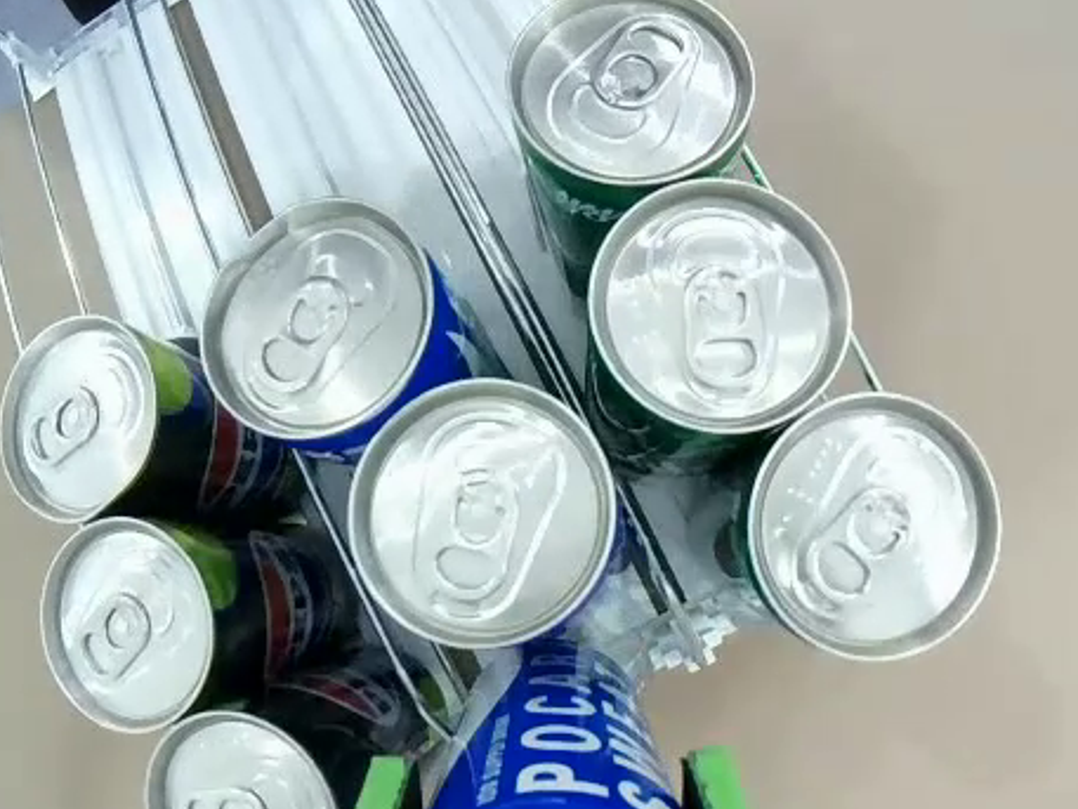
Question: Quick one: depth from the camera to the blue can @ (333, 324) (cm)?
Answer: 16.4cm.

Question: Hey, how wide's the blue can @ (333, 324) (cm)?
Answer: 5.2cm.

